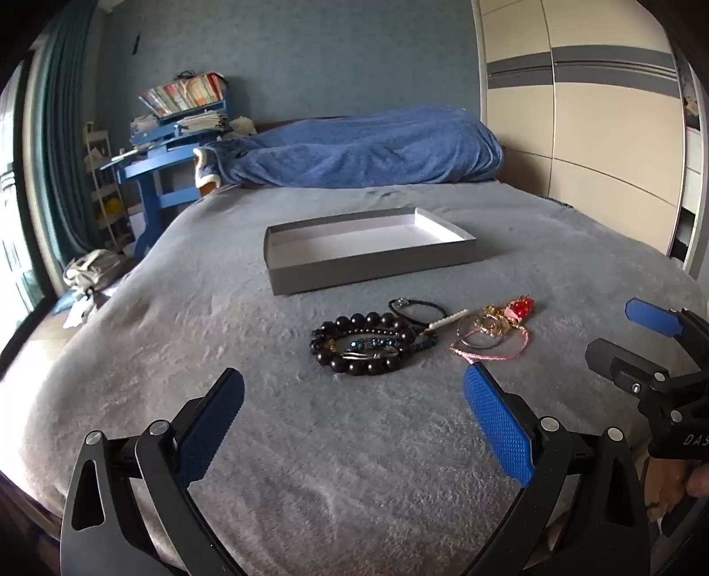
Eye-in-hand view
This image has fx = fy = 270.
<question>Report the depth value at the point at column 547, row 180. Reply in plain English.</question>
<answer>127.7 centimeters or so.</answer>
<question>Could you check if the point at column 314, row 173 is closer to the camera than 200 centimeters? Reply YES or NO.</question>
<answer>YES</answer>
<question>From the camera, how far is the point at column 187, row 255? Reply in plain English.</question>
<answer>Depth: 44.1 centimeters.</answer>
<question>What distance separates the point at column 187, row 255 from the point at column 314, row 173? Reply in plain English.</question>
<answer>74.9 centimeters</answer>
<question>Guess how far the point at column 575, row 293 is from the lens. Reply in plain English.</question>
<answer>It's 28.8 centimeters away.</answer>
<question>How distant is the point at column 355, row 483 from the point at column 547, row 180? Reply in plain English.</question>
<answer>184.4 centimeters or so.</answer>
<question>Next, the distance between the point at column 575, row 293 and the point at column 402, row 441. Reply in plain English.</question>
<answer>Somewhere around 32.3 centimeters.</answer>
